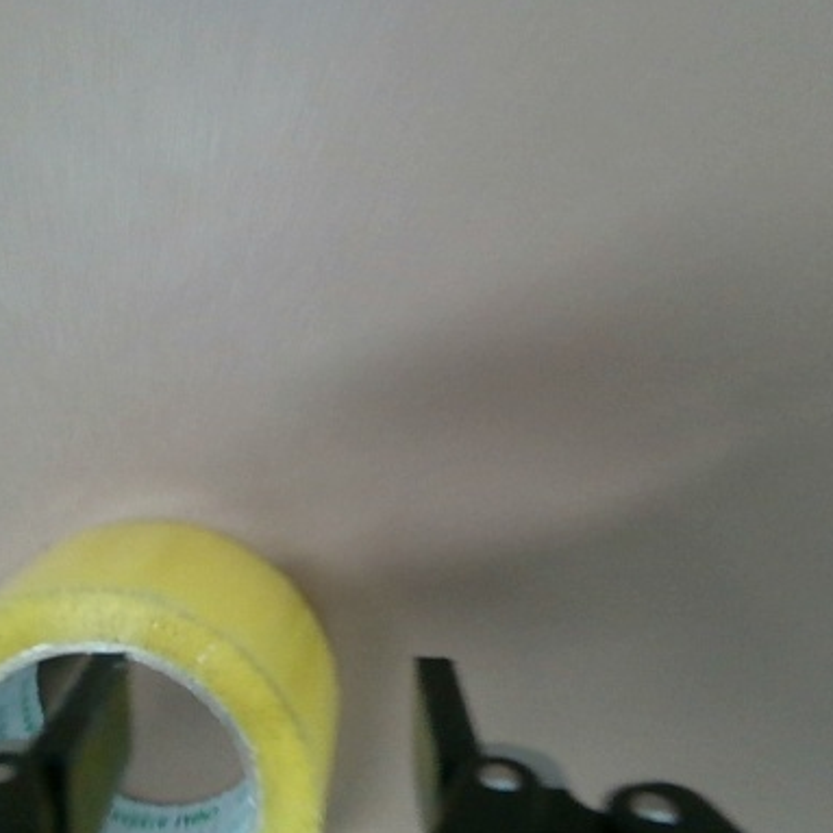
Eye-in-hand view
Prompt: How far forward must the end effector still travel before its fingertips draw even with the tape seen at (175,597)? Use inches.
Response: 1 in.

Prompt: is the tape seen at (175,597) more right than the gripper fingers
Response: No.

